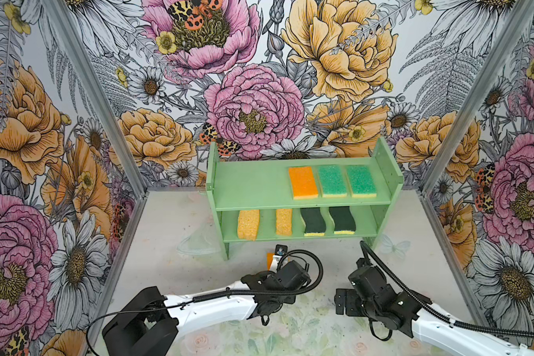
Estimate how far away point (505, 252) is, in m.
0.868
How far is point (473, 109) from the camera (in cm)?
98.3
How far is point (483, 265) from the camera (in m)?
0.956
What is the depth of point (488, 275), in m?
0.933
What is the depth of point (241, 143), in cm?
112.3
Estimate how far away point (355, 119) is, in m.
1.055
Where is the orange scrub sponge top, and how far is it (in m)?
(304, 186), 0.842 m
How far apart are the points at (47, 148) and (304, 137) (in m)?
0.781
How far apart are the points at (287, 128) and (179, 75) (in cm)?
39.5
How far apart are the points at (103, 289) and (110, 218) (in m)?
0.243
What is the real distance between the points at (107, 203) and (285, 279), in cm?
74.1
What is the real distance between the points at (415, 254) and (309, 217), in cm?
40.8
